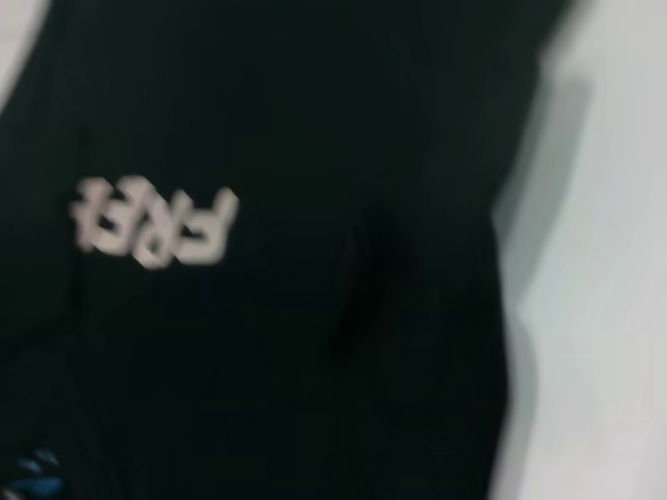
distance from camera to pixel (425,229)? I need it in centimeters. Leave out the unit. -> 31.0
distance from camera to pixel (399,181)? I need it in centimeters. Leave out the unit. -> 33.0
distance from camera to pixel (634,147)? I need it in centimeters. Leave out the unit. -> 28.0
